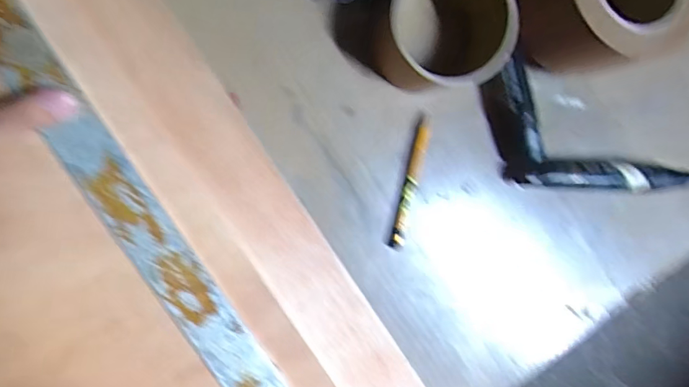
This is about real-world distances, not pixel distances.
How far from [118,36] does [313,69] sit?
137mm

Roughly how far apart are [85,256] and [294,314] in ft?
0.49

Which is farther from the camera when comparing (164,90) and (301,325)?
(301,325)

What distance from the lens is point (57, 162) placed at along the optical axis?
0.846ft

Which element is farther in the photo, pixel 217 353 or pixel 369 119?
pixel 369 119

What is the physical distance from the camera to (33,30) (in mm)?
253

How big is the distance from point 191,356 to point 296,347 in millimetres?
76

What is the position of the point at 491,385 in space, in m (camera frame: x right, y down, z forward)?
(0.115, 0.155, 0.373)

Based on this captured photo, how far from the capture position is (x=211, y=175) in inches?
11.51

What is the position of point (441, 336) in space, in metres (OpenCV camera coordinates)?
(0.073, 0.111, 0.352)

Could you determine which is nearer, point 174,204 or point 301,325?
point 174,204

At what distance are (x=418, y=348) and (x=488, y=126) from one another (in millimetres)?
181

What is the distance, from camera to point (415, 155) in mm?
338

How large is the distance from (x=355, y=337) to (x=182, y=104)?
0.700 ft

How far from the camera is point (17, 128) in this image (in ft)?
0.81

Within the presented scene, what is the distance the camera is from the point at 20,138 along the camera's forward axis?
9.74 inches

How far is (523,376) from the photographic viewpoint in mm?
376

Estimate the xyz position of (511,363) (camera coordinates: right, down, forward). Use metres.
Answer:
(0.130, 0.136, 0.372)

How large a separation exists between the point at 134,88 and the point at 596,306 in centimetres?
39.6

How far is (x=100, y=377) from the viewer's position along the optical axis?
11.25 inches

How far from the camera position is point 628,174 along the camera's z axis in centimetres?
35.8
